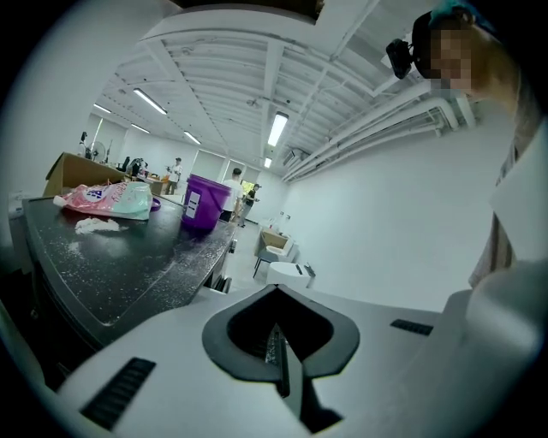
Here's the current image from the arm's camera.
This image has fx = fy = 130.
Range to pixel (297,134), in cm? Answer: About 244.6 centimeters from the camera.
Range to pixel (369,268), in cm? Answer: About 109.0 centimeters from the camera.
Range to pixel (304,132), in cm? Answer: About 226.2 centimeters from the camera.
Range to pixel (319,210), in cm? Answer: About 248.2 centimeters from the camera.
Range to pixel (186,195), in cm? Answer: About 38.4 centimeters from the camera.
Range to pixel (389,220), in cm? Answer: About 103.4 centimeters from the camera.
